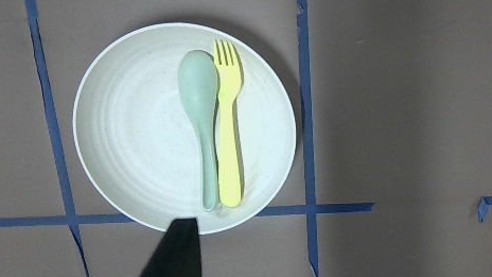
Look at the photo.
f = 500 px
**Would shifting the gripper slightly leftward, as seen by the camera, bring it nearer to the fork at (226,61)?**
yes

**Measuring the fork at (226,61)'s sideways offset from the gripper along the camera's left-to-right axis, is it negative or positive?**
negative

